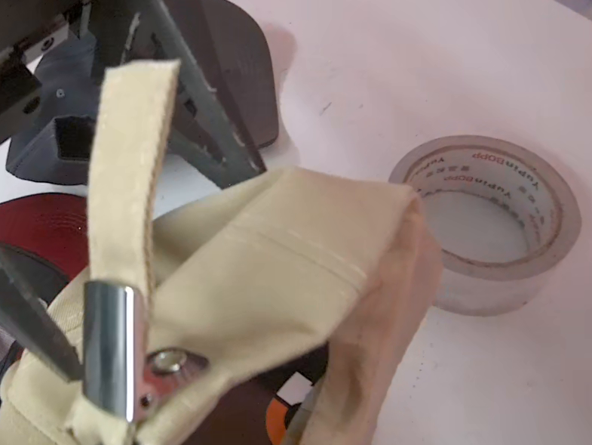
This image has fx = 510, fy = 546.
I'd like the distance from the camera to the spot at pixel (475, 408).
About 13.7 inches.
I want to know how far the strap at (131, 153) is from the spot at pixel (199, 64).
About 2.8 inches.
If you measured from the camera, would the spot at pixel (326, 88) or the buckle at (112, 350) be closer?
The buckle at (112, 350).
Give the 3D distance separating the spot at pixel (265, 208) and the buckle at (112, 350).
About 2.8 inches.
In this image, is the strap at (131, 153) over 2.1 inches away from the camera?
Yep.
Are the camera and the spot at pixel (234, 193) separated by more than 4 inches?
Yep.
